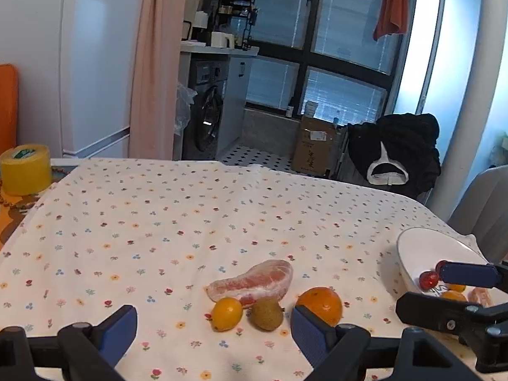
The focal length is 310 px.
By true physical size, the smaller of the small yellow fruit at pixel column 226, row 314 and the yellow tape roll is the small yellow fruit.
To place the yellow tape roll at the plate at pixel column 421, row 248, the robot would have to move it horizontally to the right in the image.
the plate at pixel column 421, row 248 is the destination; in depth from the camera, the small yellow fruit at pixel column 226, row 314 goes farther
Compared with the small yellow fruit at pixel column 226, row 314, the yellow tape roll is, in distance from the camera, farther.
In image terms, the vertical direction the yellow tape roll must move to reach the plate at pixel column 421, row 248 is down.
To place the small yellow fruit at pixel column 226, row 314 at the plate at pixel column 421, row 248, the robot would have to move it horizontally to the right in the image.
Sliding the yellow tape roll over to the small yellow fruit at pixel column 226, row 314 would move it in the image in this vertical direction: down.
